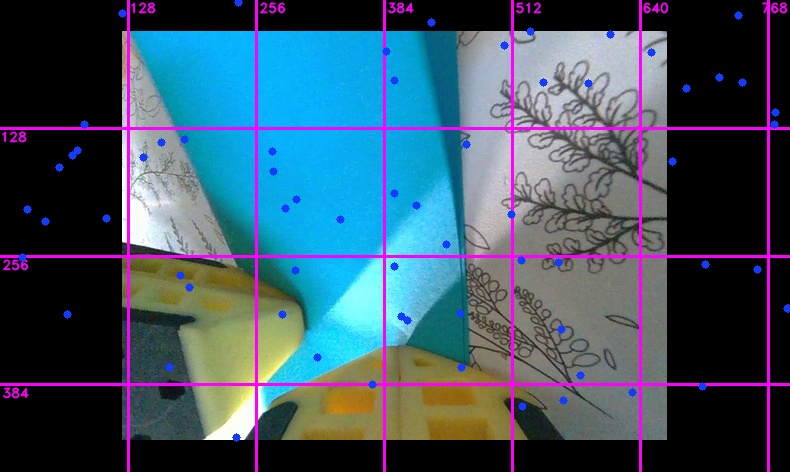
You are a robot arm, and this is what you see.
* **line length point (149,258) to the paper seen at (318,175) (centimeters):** 7.1
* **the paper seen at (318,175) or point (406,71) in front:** point (406,71)
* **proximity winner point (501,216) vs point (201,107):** point (501,216)
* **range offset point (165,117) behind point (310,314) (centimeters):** 2.9
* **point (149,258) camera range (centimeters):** 11.3
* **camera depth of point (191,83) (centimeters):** 11.6
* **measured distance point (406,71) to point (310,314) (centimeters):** 8.3
